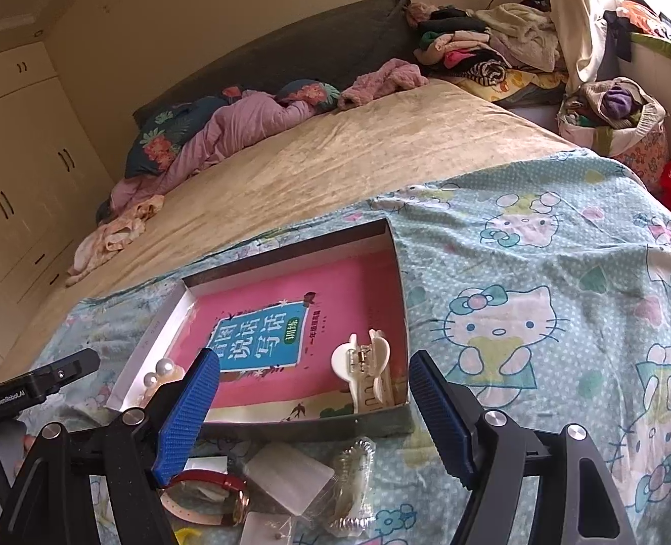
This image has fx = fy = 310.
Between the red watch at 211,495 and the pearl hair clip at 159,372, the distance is 142 mm.
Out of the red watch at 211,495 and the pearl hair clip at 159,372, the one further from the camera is the pearl hair clip.
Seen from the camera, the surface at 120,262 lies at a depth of 772 mm.
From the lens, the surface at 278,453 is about 196 mm away.
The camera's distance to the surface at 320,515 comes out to 140 mm.
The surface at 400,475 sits 164 mm from the camera.
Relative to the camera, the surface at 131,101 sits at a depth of 1875 mm.
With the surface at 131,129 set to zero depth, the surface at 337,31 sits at -545 mm.
